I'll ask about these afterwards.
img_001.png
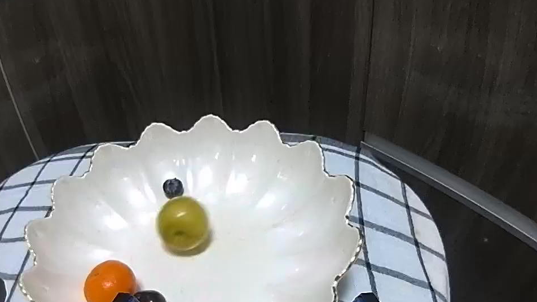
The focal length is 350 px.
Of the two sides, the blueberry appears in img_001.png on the left.
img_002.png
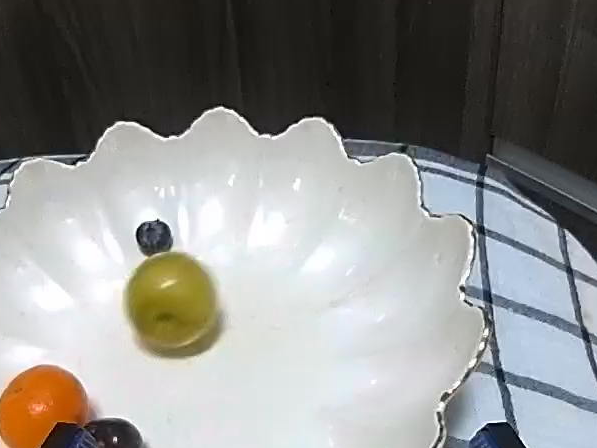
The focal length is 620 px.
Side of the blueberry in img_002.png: left.
